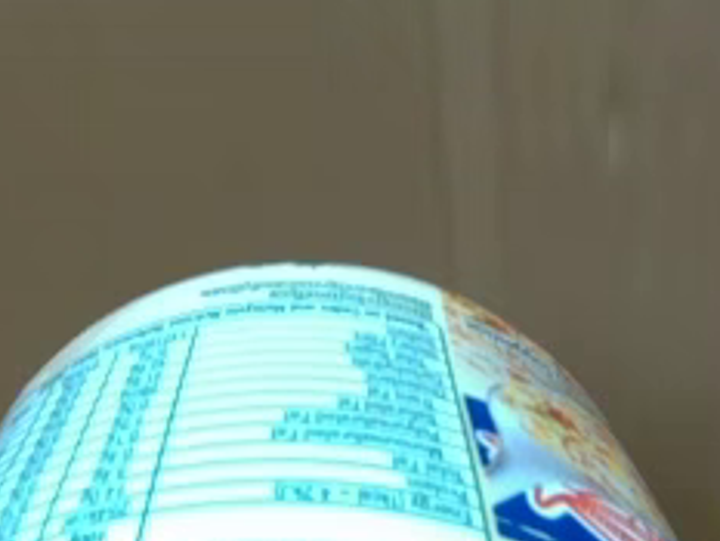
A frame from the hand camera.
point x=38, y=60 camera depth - 11.9 inches.
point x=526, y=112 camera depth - 10.0 inches.
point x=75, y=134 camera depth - 12.4 inches.
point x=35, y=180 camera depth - 13.1 inches.
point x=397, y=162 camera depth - 10.9 inches.
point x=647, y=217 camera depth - 10.3 inches.
